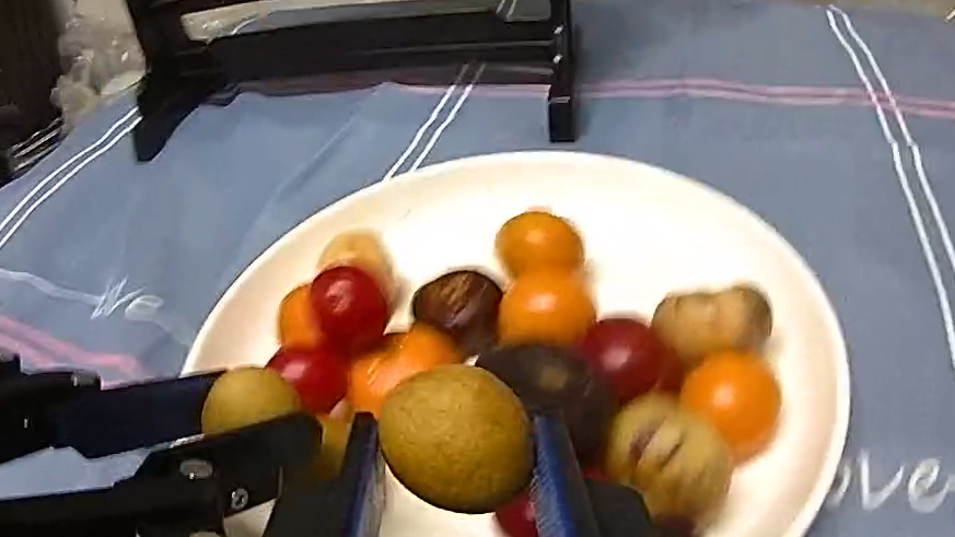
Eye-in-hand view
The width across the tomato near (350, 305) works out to 2.4 cm.
